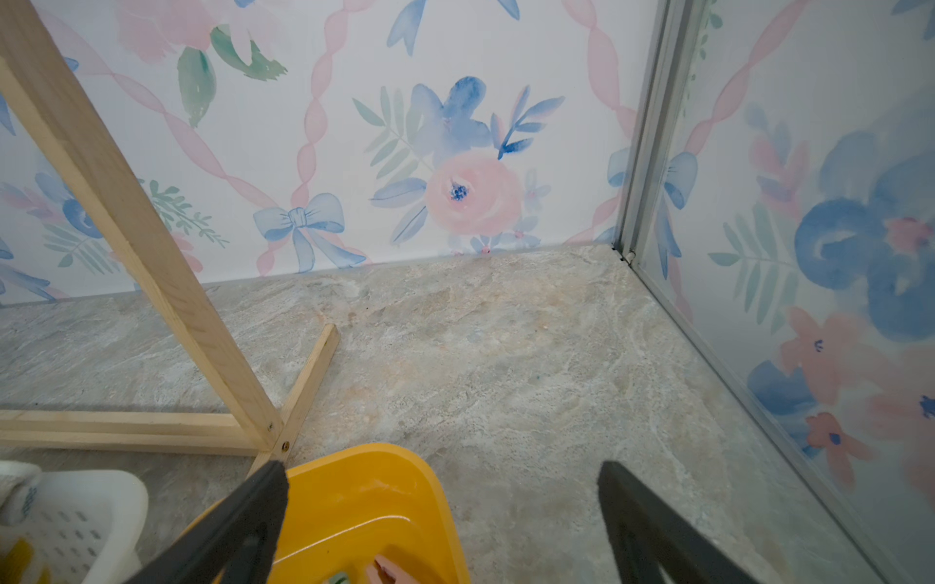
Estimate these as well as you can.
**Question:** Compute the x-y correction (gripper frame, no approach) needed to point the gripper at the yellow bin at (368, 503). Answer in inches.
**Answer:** It's 2.2 in to the left and 5.4 in down.

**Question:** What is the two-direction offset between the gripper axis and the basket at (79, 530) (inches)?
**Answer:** The sideways and vertical offset from the gripper's axis to the basket at (79, 530) is 7.7 in to the left and 3.7 in down.

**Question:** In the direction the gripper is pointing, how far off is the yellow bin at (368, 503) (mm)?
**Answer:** About 80 mm, forward only.

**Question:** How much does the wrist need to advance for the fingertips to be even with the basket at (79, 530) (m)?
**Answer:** 0.038 m or so.

